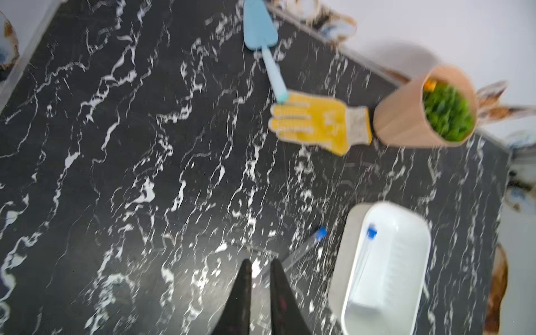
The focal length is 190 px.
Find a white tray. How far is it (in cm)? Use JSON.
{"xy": [347, 232], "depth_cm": 38.3}
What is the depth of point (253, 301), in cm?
35.4
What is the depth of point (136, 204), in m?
0.32
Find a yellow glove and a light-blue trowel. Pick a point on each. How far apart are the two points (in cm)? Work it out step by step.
Yellow glove: at (313, 121), depth ≈ 38.7 cm
Light-blue trowel: at (260, 28), depth ≈ 37.0 cm
Gap in the image plane ≈ 20.1 cm
Depth gap = 38.7 − 37.0 = 1.7 cm
Straight-line distance = √(gap in the image plane² + depth gap²) = √(20.1² + 1.7²) = 20.2 cm
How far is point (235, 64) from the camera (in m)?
0.37
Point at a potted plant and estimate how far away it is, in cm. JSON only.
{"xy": [420, 110], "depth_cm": 31.4}
